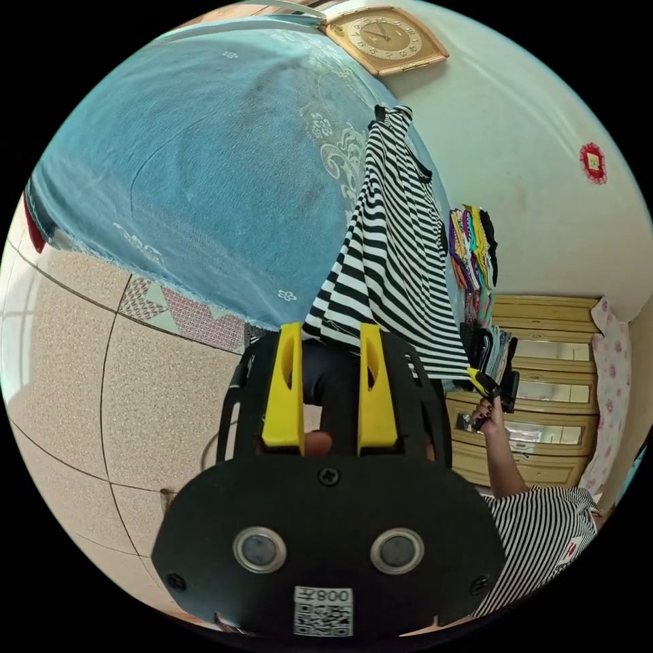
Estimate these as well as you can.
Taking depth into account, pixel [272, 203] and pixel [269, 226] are 2.2 cm apart.
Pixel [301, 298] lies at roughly 24.3 cm from the camera.
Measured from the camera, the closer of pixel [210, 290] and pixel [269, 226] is pixel [269, 226].
